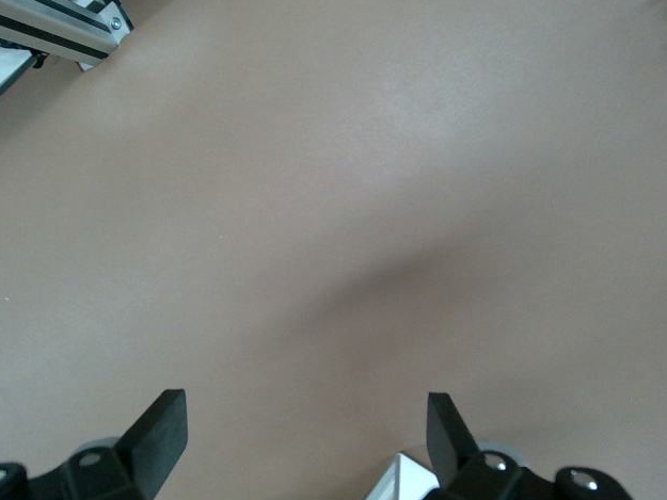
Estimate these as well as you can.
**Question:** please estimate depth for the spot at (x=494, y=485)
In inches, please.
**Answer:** 3.7 inches

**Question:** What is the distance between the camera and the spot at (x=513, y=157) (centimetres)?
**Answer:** 40.5 centimetres

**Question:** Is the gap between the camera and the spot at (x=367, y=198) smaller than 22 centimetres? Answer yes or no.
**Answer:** no

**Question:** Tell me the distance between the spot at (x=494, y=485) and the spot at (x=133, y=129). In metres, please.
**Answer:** 0.499 metres

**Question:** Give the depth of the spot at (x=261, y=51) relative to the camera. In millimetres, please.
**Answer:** 428 millimetres

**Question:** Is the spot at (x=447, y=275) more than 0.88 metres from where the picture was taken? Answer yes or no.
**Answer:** no

